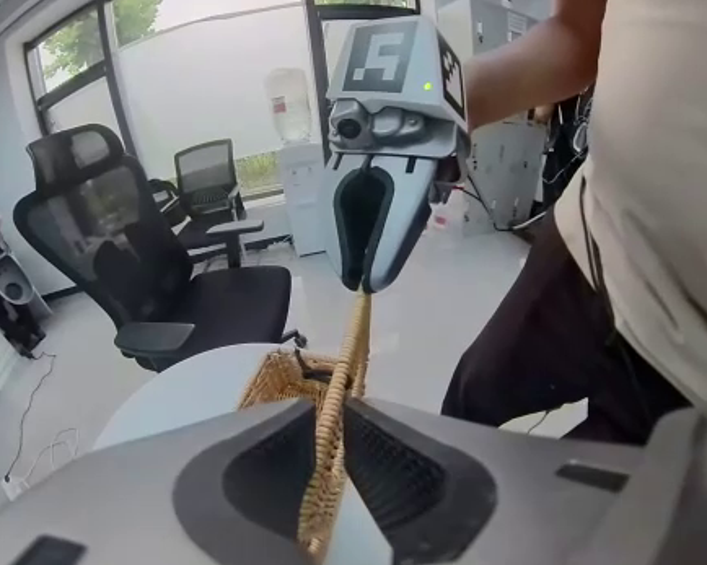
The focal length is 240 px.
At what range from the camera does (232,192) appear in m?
1.401

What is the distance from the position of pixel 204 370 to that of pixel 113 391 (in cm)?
132.1

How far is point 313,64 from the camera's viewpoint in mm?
1554

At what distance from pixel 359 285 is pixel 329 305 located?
1355 mm

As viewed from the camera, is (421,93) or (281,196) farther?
(281,196)

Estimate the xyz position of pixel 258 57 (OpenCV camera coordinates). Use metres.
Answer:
(-0.723, -1.828, 1.449)

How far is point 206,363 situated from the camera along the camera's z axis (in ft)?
1.238

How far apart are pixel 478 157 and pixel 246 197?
2.014 metres

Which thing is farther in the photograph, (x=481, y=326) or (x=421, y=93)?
(x=481, y=326)

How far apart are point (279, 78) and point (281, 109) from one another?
7.98 inches

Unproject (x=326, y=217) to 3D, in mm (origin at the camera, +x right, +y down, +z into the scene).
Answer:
(-20, -49, 180)

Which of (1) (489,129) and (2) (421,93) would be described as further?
(1) (489,129)

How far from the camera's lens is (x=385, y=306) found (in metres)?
1.506

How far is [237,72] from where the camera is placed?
1471 mm

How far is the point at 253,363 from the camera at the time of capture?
38.5cm

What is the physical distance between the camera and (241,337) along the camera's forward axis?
0.693 meters

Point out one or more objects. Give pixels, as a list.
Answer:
- lid (331, 411)

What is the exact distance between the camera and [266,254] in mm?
2026
